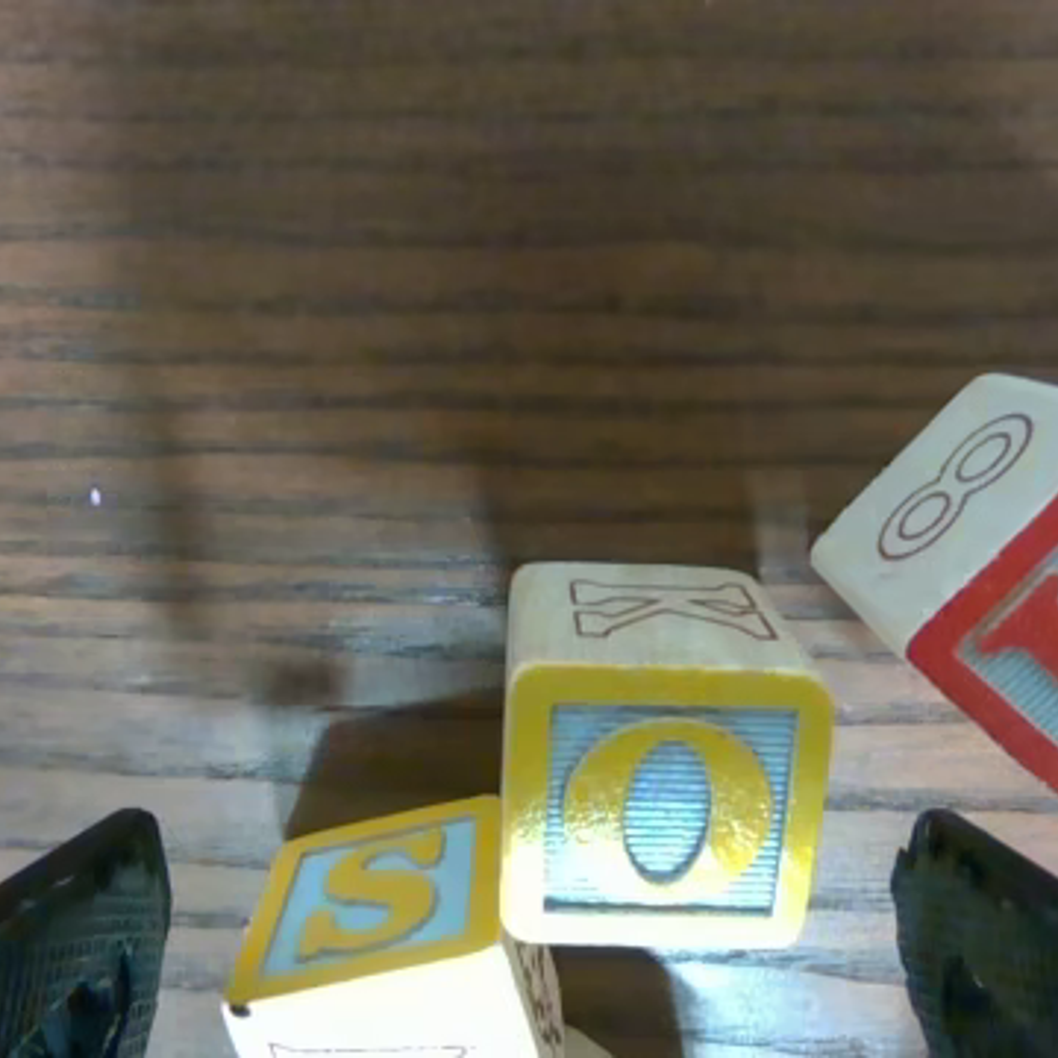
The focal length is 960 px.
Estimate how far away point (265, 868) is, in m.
0.126
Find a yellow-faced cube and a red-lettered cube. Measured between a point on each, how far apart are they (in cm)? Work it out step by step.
Yellow-faced cube: pixel (665, 689), depth ≈ 8.5 cm
Red-lettered cube: pixel (1056, 559), depth ≈ 8.4 cm
Difference across the image ≈ 3.6 cm
Depth difference = 8.5 - 8.4 = 0.1 cm
Total distance = sqrt(difference across the image^2 + depth difference^2) = sqrt(3.6^2 + 0.1^2) = 3.6 cm
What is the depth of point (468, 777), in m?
0.122
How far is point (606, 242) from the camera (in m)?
0.106
